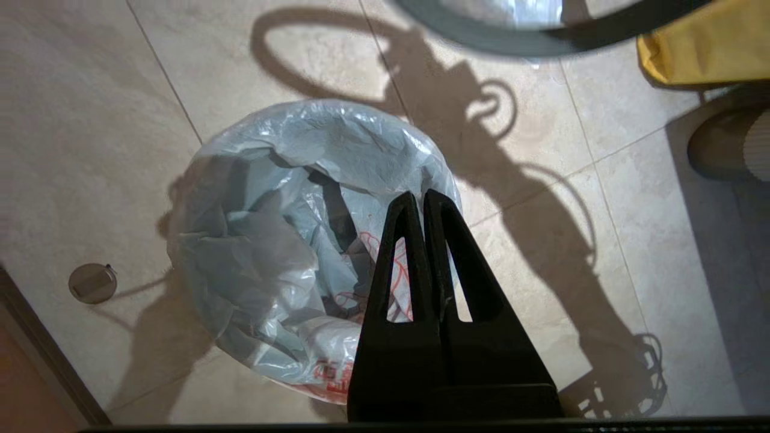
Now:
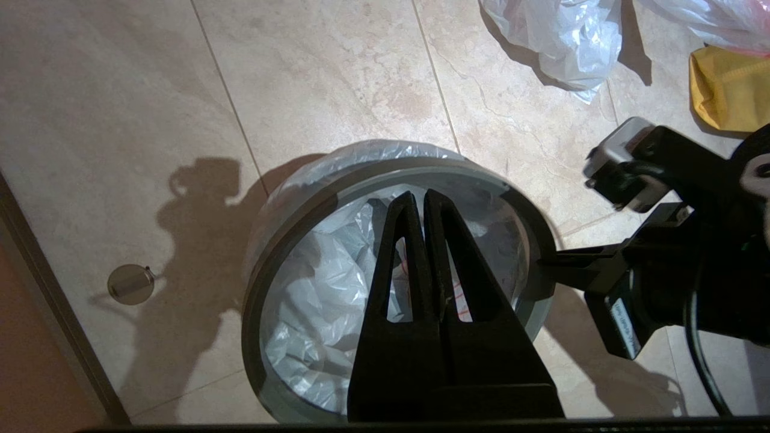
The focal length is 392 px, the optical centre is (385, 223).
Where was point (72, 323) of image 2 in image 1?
[36, 327]
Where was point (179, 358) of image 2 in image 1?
[150, 352]
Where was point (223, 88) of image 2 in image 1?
[165, 80]
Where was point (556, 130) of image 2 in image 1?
[506, 96]
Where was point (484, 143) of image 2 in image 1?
[436, 115]
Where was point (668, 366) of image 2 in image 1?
[638, 320]
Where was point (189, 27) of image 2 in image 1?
[123, 20]
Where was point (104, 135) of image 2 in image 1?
[48, 136]
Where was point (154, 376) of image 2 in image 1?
[126, 371]
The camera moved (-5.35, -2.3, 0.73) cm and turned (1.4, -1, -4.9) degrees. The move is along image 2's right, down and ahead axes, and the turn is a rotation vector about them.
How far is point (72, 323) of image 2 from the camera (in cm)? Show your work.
Match in image 1: (36, 327)
Lens distortion: small
Corrected for the turn = (36, 327) rotated by (-1.4, 1, 4.9) degrees = (38, 306)
Parallax in x = 38 − 72 = -34 px
Pixels from centre = 38 − 385 = -347 px
Depth = (focal length × move right − pixels from centre × move ahead) / parallax = (392 × (-5.35) − (-347) × 0.73) / (-34) = (-2097.2 − (-253.31)) / (-34) = -1843.89 / (-34) = 54.2 cm
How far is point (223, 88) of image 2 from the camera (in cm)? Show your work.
Match in image 1: (165, 80)
Lens distortion: small
Corrected for the turn = (165, 80) rotated by (-1.4, 1, 4.9) degrees = (188, 74)
Parallax in x = 188 − 223 = -35 px
Pixels from centre = 188 − 385 = -197 px
Depth = (focal length × move right − pixels from centre × move ahead) / parallax = (392 × (-5.35) − (-197) × 0.73) / (-35) = (-2097.2 − (-143.81)) / (-35) = -1953.39 / (-35) = 55.8 cm
